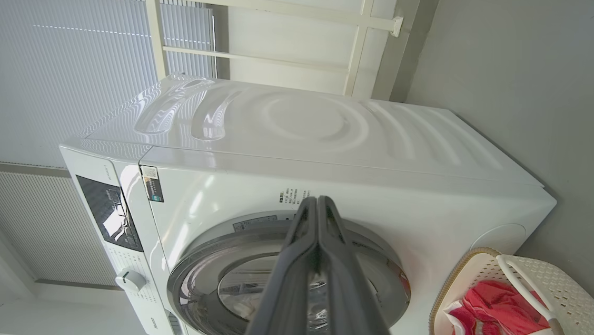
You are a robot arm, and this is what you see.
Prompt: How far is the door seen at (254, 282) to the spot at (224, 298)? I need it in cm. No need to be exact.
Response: Somewhere around 8 cm.

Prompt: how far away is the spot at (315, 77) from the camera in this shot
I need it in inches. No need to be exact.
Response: That's 55 in.

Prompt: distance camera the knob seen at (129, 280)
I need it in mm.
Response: The knob seen at (129, 280) sits about 539 mm away.

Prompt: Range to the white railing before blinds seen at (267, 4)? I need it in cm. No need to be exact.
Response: Close to 116 cm.

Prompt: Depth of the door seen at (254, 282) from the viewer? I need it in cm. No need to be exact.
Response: Maybe 54 cm.

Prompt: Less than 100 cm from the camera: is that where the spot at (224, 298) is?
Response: yes

